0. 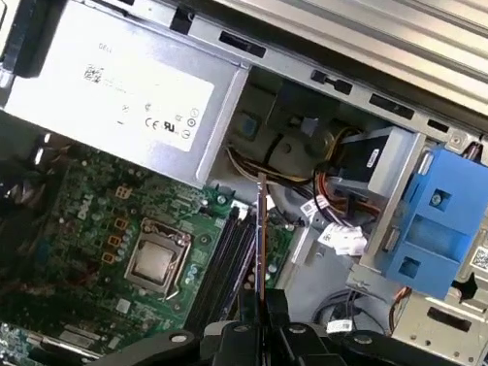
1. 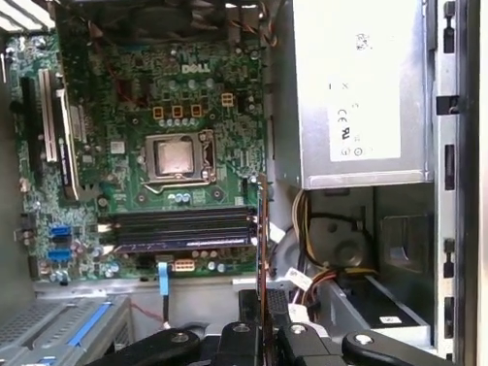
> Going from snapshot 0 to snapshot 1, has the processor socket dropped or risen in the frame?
Risen.
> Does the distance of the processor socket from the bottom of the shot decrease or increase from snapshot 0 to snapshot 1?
Increase.
